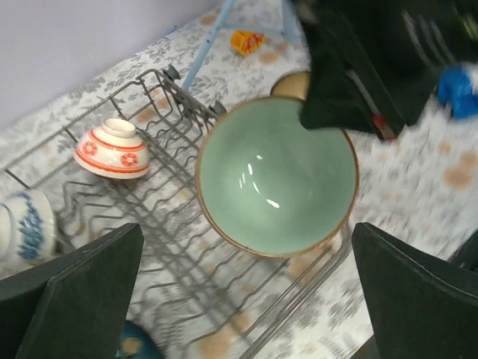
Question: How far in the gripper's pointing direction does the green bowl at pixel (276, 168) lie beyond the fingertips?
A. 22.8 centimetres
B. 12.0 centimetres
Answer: B

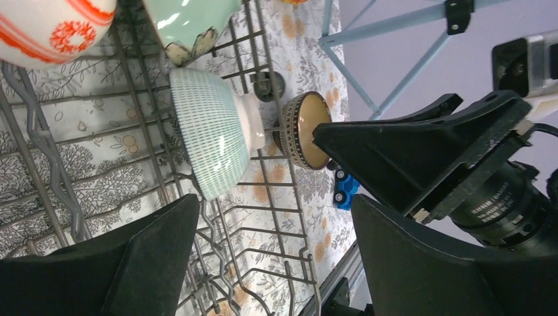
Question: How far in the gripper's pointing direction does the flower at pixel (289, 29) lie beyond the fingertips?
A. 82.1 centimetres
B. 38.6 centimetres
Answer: B

